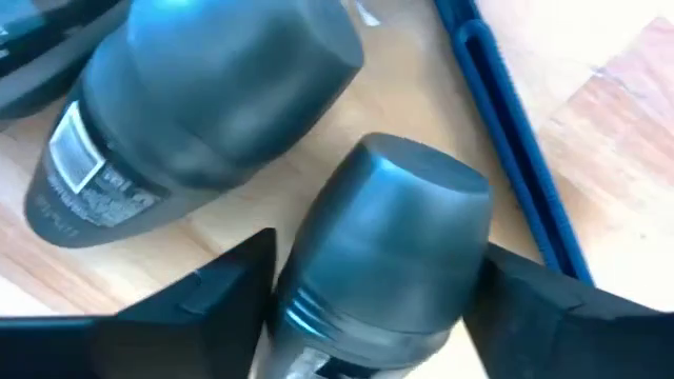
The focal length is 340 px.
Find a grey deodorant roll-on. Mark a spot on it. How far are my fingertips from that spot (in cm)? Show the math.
Where the fingertips would meet: pixel (369, 246), depth ≈ 10.9 cm
Grey deodorant roll-on: pixel (377, 280), depth ≈ 6.8 cm
Forward = object depth − fingertip depth = 6.8 − 10.9 = -4.1 cm
Right of the fingertips ≈ -0.2 cm
Down from the fingertips ≈ 0.0 cm
Straight-line distance = √(forward² + right² + down²) = √((-4.1)² + (-0.2)² + 0.0²) = 4.1 cm
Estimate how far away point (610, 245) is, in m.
0.098
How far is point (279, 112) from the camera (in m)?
0.062
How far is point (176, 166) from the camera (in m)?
0.066
